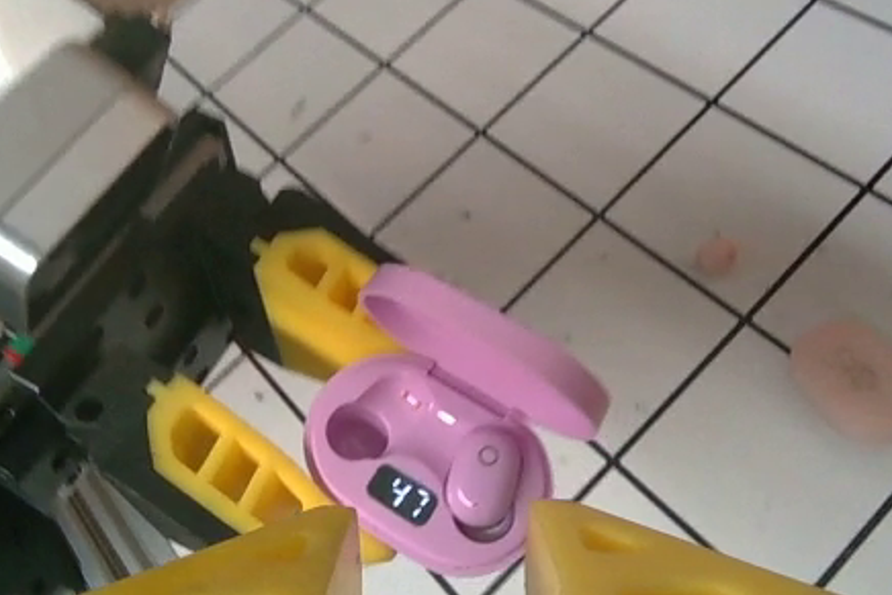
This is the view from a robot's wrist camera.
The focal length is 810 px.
How far must the end effector move forward until its tips are level with the earbud at (481, 483), in cm? Digits only.
6.4
side-to-side offset of the pale pink oval case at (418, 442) from fingertips
Use cm. Digits only. Positive means right.
-0.4
Distance from the jaw tips to the pale pink oval case along the approach axis, in cm? Digits only.
7.7
